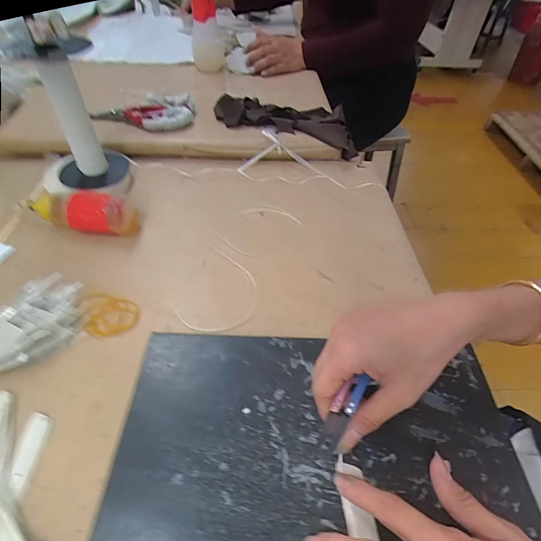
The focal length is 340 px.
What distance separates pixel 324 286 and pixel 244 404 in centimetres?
17.1

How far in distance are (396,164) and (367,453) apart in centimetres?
116.9

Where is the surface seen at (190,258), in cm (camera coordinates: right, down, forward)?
(-10.0, -1.5, 41.8)

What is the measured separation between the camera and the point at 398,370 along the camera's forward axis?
0.757 ft

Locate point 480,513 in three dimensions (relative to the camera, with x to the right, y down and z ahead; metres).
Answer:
(0.129, 0.149, 0.206)

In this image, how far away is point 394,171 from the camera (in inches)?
48.94

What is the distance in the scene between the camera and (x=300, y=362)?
11.92 inches

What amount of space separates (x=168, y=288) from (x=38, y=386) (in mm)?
149

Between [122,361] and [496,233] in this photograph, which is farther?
[496,233]

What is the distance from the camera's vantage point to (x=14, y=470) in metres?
0.256

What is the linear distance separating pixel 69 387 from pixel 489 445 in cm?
35.4

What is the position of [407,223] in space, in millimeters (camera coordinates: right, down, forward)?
(650, -224, 1593)

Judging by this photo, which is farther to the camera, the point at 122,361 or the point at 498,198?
the point at 498,198

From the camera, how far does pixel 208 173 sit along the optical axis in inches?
21.23

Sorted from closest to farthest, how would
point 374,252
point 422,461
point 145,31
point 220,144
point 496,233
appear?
point 422,461 → point 374,252 → point 220,144 → point 145,31 → point 496,233

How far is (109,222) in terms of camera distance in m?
0.416

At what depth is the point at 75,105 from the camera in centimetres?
43.1

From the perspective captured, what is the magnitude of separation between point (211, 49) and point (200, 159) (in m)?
0.374

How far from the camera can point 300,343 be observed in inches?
12.52

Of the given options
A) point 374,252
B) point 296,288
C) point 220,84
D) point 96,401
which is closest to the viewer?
point 96,401

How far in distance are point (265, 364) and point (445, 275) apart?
145.8 centimetres

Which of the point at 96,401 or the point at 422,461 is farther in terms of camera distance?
the point at 96,401

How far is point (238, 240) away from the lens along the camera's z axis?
1.431 ft
